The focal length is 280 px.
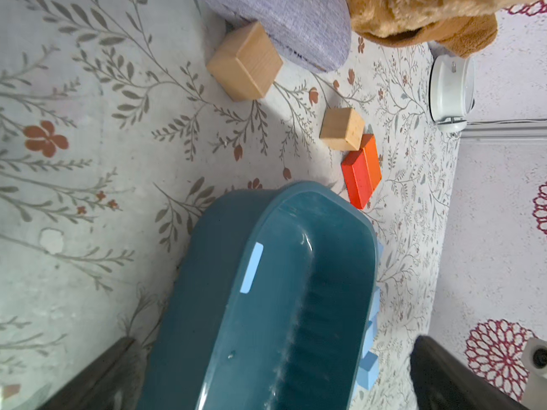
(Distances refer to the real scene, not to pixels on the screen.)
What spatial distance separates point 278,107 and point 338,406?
0.222 meters

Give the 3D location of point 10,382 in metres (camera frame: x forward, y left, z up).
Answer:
(0.128, 0.113, -0.072)

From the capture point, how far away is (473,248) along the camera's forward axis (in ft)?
2.475

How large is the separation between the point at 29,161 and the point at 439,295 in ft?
3.018

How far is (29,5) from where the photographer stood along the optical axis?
0.113 metres

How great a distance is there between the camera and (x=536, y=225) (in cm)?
66.9

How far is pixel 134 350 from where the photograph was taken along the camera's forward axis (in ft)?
0.294

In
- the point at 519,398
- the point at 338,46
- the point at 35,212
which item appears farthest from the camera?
the point at 519,398

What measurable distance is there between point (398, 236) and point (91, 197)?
41.2 cm

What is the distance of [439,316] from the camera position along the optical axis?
0.785m

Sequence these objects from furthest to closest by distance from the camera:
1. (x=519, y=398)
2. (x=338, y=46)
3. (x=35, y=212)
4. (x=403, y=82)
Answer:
(x=519, y=398), (x=403, y=82), (x=338, y=46), (x=35, y=212)

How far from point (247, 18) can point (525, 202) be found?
2.778 feet

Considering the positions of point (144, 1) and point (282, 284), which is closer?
point (144, 1)

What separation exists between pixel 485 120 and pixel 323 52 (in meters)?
0.757

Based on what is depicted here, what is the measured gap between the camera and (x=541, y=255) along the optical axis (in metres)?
0.654

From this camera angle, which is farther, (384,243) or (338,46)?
(384,243)

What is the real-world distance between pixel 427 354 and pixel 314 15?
180 millimetres

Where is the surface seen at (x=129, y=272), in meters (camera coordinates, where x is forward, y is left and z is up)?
(0.156, 0.077, -0.034)

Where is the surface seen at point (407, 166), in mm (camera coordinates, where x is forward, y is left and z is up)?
(426, -206, 57)

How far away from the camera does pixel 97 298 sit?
0.147m

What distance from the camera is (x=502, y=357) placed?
67.6 cm

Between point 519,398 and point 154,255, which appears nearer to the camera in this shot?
point 154,255

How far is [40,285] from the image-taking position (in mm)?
131
